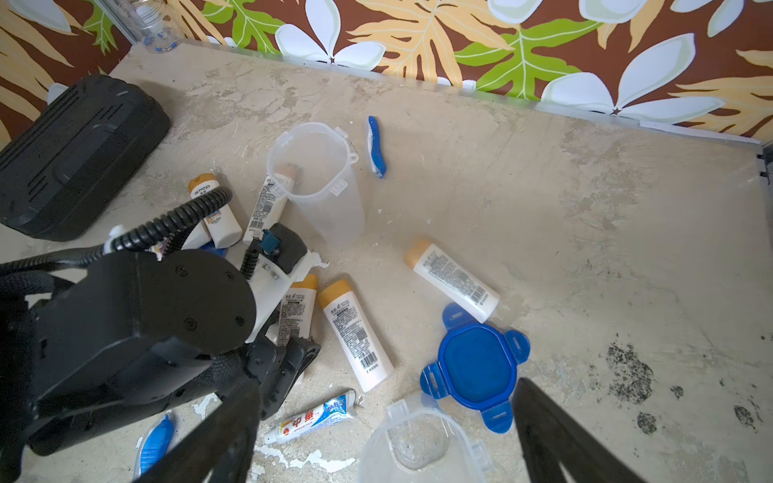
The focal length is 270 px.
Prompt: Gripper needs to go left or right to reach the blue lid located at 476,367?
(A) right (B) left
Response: A

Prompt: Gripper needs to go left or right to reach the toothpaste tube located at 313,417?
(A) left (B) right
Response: A

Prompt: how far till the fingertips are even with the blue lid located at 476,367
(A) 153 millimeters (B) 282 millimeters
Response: A

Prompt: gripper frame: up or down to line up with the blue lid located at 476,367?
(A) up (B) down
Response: B

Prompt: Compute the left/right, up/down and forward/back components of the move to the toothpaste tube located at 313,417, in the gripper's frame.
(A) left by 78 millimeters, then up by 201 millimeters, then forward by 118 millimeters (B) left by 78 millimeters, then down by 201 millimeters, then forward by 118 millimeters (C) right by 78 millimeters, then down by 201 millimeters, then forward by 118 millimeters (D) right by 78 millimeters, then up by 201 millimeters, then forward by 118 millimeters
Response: B

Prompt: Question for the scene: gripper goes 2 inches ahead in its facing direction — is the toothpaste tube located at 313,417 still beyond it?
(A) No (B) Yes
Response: B

